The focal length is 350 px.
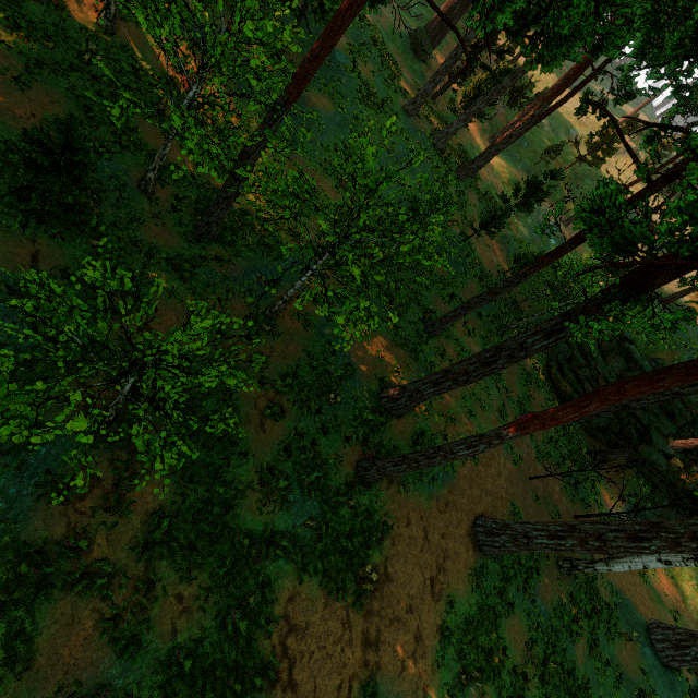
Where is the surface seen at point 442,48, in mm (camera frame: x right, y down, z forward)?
(9869, -31801, 36938)

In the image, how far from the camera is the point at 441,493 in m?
14.6

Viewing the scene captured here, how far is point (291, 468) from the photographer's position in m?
11.4

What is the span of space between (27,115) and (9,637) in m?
13.9

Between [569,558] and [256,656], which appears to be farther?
[569,558]

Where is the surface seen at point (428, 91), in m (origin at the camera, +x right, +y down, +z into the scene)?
(5.67, -18.51, 25.05)

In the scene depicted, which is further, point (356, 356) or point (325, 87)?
point (325, 87)

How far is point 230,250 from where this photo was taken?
14.6 meters

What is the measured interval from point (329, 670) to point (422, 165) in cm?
2824

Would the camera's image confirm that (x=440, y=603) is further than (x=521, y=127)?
No

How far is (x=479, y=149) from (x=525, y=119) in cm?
1145

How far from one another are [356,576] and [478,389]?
11.5 meters

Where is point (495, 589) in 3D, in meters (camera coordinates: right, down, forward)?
(6.13, 10.05, 14.58)

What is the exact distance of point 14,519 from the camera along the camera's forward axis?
7184 millimetres

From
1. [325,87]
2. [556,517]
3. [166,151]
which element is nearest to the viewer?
[166,151]

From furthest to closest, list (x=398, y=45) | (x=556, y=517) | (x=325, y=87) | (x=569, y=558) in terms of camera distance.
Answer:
(x=398, y=45) > (x=325, y=87) > (x=556, y=517) > (x=569, y=558)

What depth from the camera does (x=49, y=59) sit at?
12.0m

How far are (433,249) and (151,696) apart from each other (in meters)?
13.3

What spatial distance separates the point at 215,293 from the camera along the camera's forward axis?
42.1ft

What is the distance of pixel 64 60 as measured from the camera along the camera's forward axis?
12.5 metres

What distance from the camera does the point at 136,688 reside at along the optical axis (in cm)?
732

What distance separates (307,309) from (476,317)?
12297 mm

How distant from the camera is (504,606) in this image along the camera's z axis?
48.2 feet
